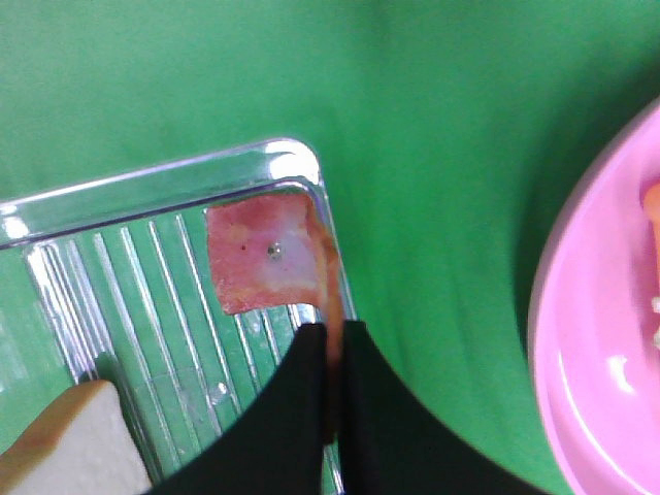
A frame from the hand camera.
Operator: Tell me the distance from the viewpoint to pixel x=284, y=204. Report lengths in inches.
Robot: ~7.4 in
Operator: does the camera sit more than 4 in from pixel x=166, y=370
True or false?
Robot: true
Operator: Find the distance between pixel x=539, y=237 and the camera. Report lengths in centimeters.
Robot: ~19.4 cm
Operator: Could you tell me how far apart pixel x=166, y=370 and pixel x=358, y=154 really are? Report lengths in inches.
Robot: ~4.7 in
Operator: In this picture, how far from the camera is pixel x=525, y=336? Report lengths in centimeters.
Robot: ~20.4 cm
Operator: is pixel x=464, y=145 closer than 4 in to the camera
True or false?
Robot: false
